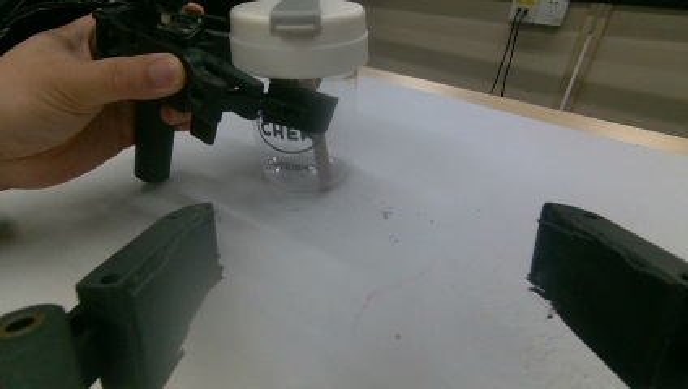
<question>Please tell me the depth of the jar located at x=304, y=158 as seen from the camera. In inches, please. Roughly is fine. Leave out the unit.</question>
<answer>9</answer>
<question>how much further back is the surface at x=657, y=86 compared to the lid located at x=299, y=39
In inches, please. Roughly is fine. Leave out the unit.</question>
<answer>37</answer>
<question>I need to know which of the surface at x=237, y=25 and the surface at x=408, y=179 is farther from the camera.</question>
<answer>surface at x=408, y=179</answer>
<question>Estimate the extra distance from the camera to the surface at x=518, y=151 compared with the surface at x=148, y=187. In inches, please. Roughly is fine. Leave out the unit.</question>
<answer>2</answer>
<question>How much distance lies between the lid located at x=299, y=39 and the surface at x=596, y=370, point to point? In inches, please. Roughly is fine. Leave out the unit.</question>
<answer>8</answer>
<question>i need the depth for the surface at x=596, y=370
In inches, please. Roughly is fine. Leave out the unit.</question>
<answer>6</answer>
<question>what depth is the surface at x=662, y=39 at
In inches, please. Roughly is fine. Leave out the unit.</question>
<answer>42</answer>
